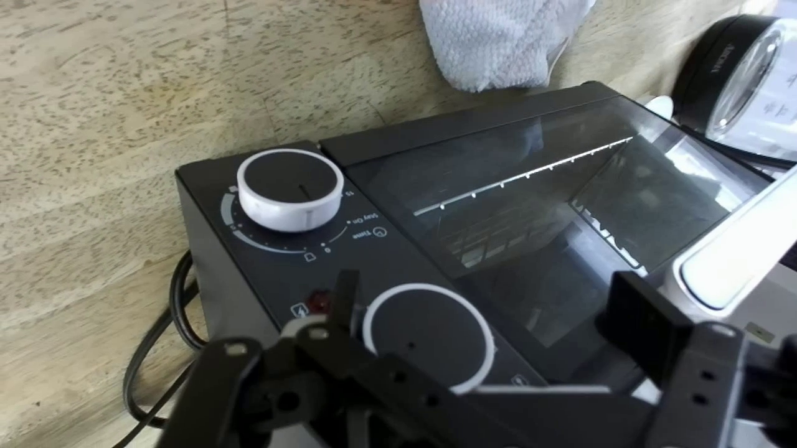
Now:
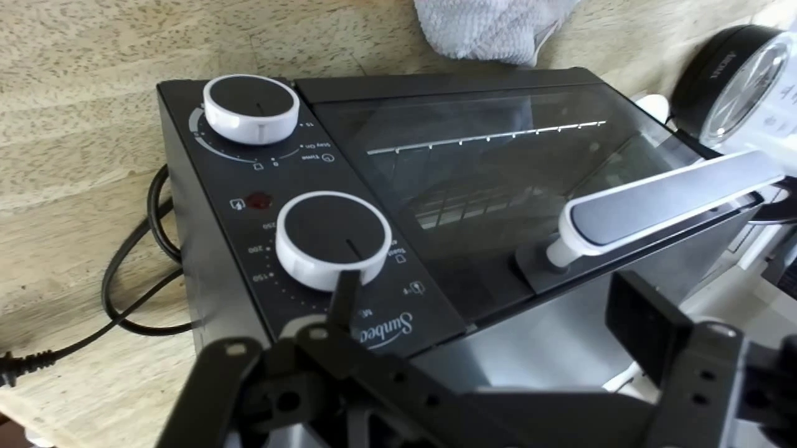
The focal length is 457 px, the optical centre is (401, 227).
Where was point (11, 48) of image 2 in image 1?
[6, 153]
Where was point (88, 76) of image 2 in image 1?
[93, 170]
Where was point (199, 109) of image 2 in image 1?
[229, 195]
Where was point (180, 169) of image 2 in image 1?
[213, 261]
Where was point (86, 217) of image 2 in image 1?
[101, 317]
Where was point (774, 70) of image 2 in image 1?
[769, 57]
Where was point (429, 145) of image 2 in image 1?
[472, 194]
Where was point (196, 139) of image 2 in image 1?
[234, 233]
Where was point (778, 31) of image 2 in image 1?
[772, 19]
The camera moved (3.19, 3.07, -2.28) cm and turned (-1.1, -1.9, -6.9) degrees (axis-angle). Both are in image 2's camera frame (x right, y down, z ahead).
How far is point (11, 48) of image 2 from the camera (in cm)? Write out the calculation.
In image 1: (6, 153)
Lens distortion: small
Without the rotation = (6, 153) rotated by (1.1, 1.9, 6.9) degrees = (42, 101)
Parallax in y = 101 − 48 = 53 px
Pixels from centre = 101 − 227 = -126 px
Depth = (focal length × move down − pixels from centre × move ahead) ÷ parallax = (457 × 3.07 − (-126) × (-2.28)) ÷ 53 = (1402.99 − 287.28) ÷ 53 = 1115.71 ÷ 53 = 21.1 cm
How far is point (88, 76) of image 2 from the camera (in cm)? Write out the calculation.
In image 1: (93, 170)
Lens distortion: small
Without the rotation = (93, 170) rotated by (1.1, 1.9, 6.9) degrees = (123, 127)
Parallax in y = 127 − 76 = 51 px
Pixels from centre = 127 − 227 = -100 px
Depth = (focal length × move down − pixels from centre × move ahead) ÷ parallax = (457 × 3.07 − (-100) × (-2.28)) ÷ 51 = (1402.99 − 228) ÷ 51 = 1174.99 ÷ 51 = 23.0 cm
